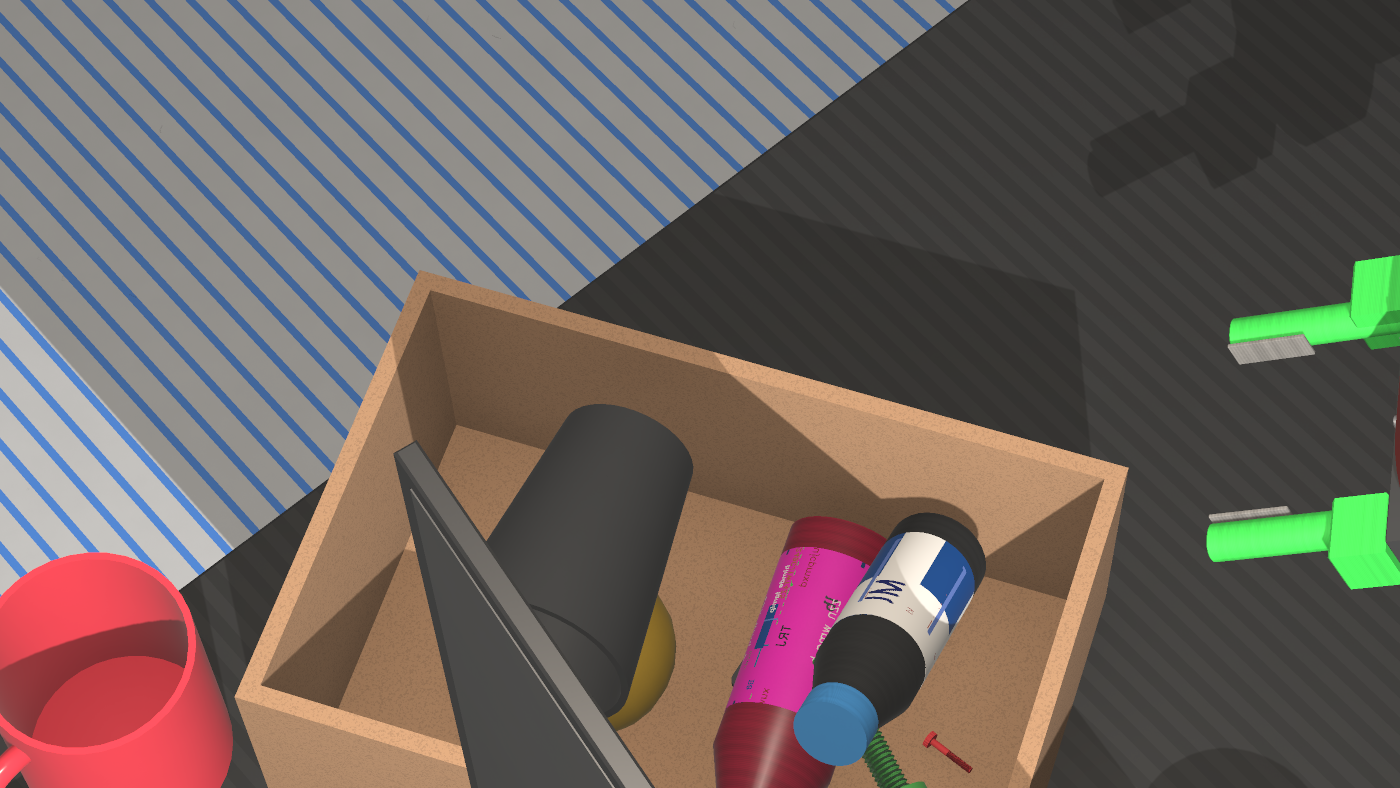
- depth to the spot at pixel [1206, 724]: 1.42 metres.
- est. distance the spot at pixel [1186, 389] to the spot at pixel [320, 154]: 1.24 metres.
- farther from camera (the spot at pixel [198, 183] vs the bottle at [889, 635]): The spot at pixel [198, 183].
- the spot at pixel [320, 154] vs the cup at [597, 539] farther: The spot at pixel [320, 154].
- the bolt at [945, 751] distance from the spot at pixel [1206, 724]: 0.11 metres.
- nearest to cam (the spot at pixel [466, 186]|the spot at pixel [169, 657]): The spot at pixel [169, 657].
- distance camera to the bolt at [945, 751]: 1.41 metres.
